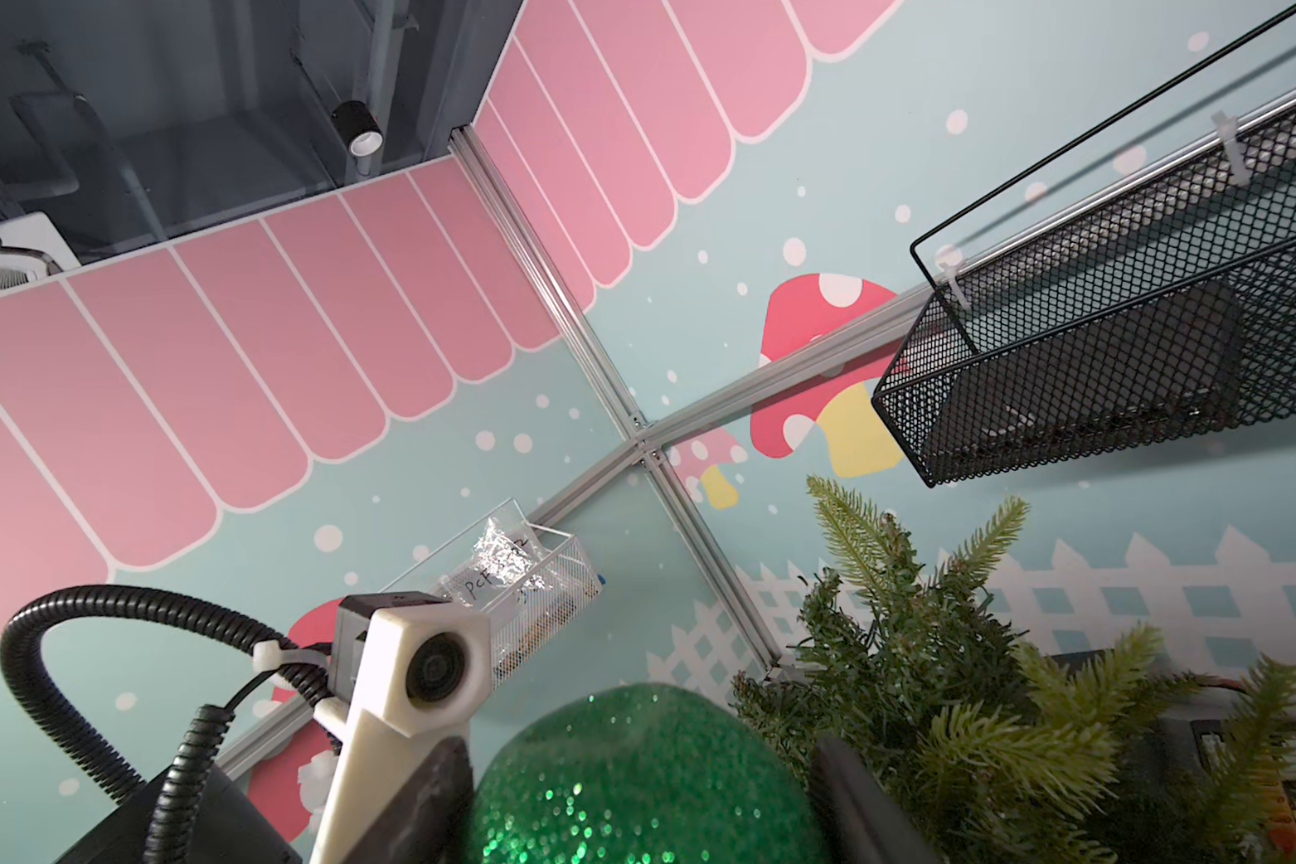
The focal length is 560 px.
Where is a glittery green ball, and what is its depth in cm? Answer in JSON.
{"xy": [638, 857], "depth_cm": 6.7}
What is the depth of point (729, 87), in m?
0.559
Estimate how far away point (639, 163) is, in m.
0.678
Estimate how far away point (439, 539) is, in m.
0.752
